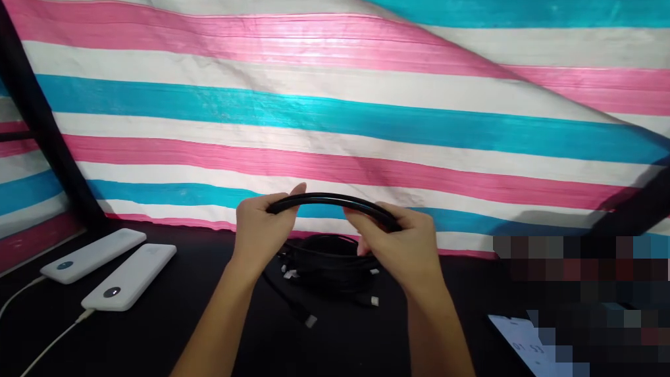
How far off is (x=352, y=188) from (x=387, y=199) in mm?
87

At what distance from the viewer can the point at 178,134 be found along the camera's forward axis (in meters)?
0.34

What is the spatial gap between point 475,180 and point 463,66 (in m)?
0.27

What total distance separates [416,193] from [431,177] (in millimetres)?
56

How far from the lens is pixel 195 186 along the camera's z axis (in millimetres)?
425

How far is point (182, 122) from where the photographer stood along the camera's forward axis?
0.33 meters

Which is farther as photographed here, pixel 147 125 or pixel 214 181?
pixel 214 181

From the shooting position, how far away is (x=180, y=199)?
1.444 feet

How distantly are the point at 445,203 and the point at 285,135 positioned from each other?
396 millimetres

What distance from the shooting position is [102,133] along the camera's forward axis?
316 mm

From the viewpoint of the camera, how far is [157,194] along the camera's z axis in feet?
1.39

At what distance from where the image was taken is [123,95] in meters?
0.28

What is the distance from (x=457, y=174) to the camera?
0.46 metres

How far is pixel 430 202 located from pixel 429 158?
14.0cm

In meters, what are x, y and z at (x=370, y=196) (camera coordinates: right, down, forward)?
(0.070, 0.020, 0.461)

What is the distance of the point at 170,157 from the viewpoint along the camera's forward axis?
14.40 inches

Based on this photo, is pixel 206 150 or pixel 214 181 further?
pixel 214 181

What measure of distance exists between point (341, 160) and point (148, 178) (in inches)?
16.67

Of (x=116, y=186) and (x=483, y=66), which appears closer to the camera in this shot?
(x=483, y=66)

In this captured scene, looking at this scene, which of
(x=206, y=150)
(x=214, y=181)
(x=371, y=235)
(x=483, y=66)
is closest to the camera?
(x=371, y=235)

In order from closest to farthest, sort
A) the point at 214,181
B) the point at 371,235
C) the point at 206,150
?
the point at 371,235 → the point at 206,150 → the point at 214,181

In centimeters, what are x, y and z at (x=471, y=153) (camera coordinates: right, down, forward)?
(24.6, -8.8, 43.7)

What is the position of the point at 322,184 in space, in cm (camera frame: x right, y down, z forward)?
(-2.6, -1.1, 43.4)
